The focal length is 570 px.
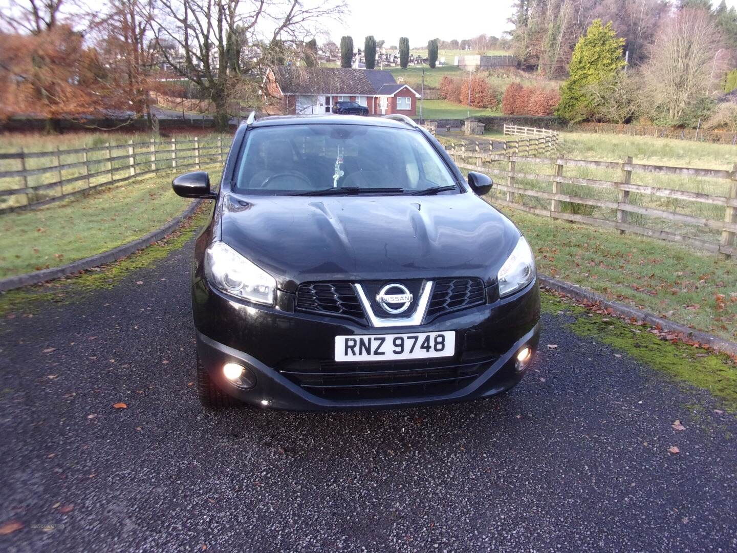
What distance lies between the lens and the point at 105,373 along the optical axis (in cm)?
380

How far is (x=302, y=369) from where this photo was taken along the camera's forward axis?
8.66 ft

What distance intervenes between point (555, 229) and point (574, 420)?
7.07 m

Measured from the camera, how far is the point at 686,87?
54.8 meters

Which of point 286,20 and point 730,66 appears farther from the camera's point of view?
point 730,66

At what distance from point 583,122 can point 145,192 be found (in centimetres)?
6039

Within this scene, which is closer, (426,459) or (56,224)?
(426,459)

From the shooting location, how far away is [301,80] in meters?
35.5

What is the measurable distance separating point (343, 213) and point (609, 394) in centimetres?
207

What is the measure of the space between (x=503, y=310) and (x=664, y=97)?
62311 millimetres

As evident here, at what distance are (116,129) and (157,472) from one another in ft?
132

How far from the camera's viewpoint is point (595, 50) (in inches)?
2559

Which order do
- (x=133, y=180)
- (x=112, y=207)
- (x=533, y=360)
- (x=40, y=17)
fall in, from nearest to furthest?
(x=533, y=360)
(x=112, y=207)
(x=133, y=180)
(x=40, y=17)

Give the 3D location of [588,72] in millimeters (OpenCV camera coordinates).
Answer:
(25232, -23352, 64875)

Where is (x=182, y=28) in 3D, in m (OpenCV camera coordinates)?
(-11.63, -15.52, 35.44)

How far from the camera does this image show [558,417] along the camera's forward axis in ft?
10.8

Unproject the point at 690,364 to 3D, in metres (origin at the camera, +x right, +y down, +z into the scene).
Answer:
(2.39, 0.65, 4.21)

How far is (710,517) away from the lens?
2402 millimetres

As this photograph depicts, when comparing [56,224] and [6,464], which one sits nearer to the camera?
[6,464]

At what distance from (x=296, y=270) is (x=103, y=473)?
4.30ft

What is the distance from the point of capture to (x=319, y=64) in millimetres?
36062

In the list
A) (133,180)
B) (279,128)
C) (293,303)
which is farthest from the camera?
(133,180)

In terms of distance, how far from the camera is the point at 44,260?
6.88 metres
